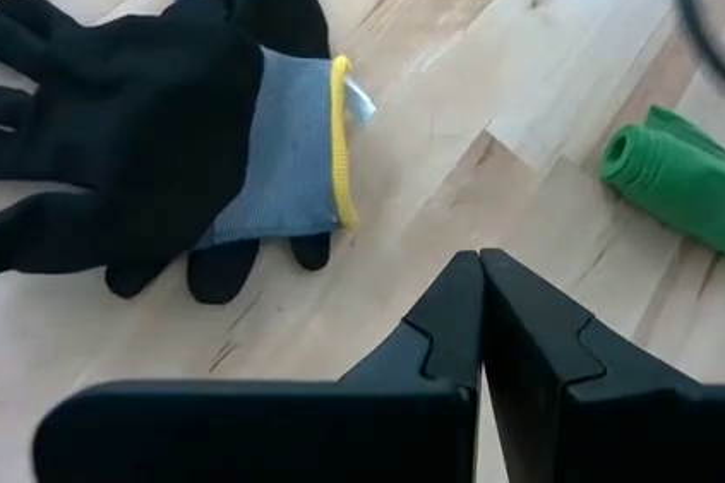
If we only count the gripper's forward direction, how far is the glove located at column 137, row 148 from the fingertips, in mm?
97 mm
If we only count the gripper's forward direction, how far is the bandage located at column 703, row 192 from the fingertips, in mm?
183 mm
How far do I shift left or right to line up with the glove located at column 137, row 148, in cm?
11.8 cm to the left
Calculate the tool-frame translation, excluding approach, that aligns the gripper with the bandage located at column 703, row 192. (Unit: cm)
13.6 cm to the right, 5.3 cm down
